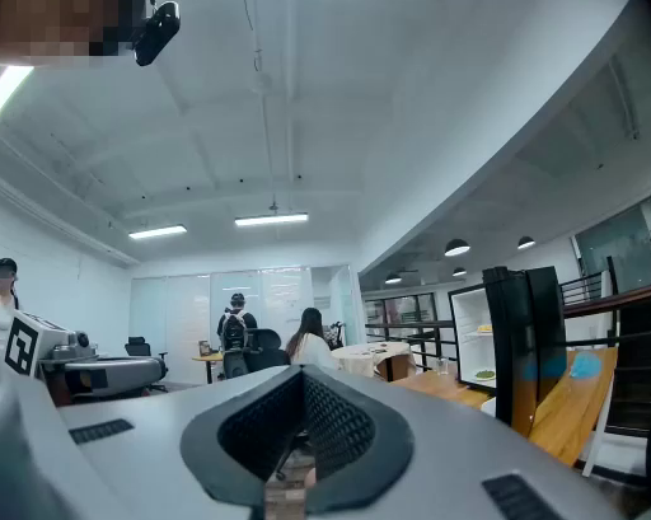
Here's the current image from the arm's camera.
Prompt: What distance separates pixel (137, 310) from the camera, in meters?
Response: 3.013 m

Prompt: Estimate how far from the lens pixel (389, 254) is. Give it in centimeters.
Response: 315.9 cm

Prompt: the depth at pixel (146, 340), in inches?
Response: 111.8 in

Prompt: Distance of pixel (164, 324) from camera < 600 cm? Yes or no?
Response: yes

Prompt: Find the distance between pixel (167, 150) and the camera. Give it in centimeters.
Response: 217.4 cm

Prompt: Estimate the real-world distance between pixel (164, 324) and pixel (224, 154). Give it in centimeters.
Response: 351.1 cm

